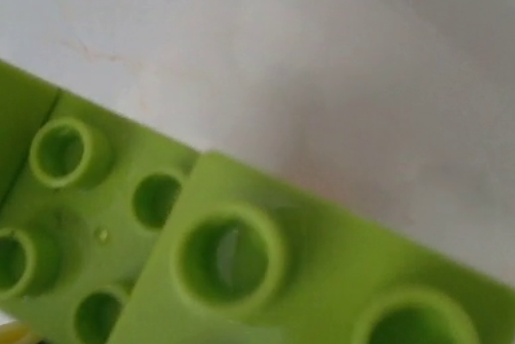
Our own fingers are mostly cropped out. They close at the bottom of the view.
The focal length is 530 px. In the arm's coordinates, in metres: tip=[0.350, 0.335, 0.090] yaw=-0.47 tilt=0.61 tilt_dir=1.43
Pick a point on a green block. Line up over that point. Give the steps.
Green block: at (321, 324)
Where the gripper would land: (312, 338)
Gap right in the image ~ 0.010 m
Gap up in the image ~ 0.012 m
Image right, in the arm's axes = (cos(yaw), sin(yaw)) = (cos(-0.47), sin(-0.47)) = (0.892, -0.453)
Image up, in the arm's axes = (-sin(yaw), cos(yaw)) = (0.453, 0.892)
Move = gap right * image right + gap up * image up = 0.010 * (0.892, -0.453) + 0.012 * (0.453, 0.892) = (0.014, 0.006) m
New position = tip + move = (0.350, 0.335) + (0.014, 0.006) = (0.364, 0.341) m
Distance to move = sqrt(0.014**2 + 0.006**2) = 0.015 m
Already lined up (within 0.02 m)? 0.015 < 0.02, so yes
